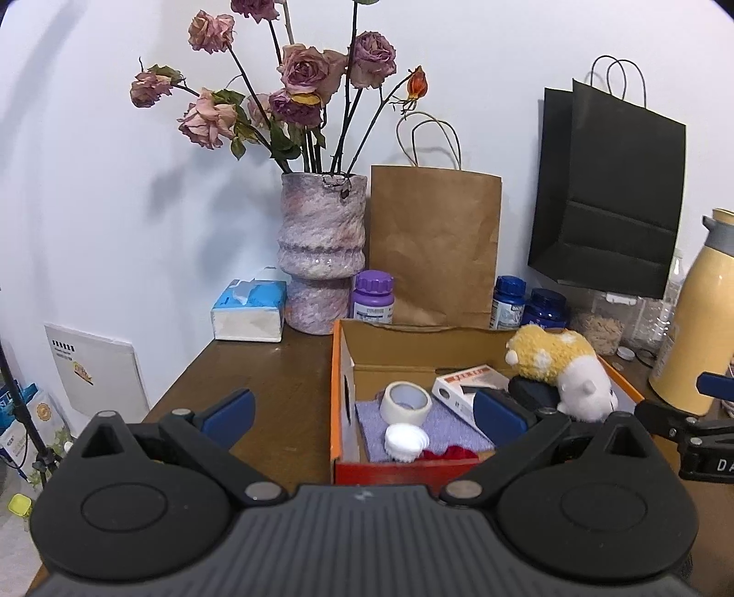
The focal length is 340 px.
- Say which is nearer to the lens: the white carton located at (464, 380) or the spot at (135, 323). Return JSON.
- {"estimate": "white carton located at (464, 380)"}
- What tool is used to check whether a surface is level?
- A spirit level
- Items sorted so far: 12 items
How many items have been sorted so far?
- 12 items have been sorted so far.
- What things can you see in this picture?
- Flowers, vase, paper bags, jars, open cardboard box, tape roll, plush toy, tissue-style box, yellow jug, gripper
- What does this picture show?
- It shows a gripper in front of a table with an open box of small items, a vase of flowers, paper bags and jars.
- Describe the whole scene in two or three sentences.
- A dark brown table stands against a white wall, holding an open cardboard box with assorted small items inside. Behind the box are a marbled vase of dried-looking pink flowers, a brown paper bag, a black paper bag and several jars. Black gripper parts with blue pads fill the bottom of the view.
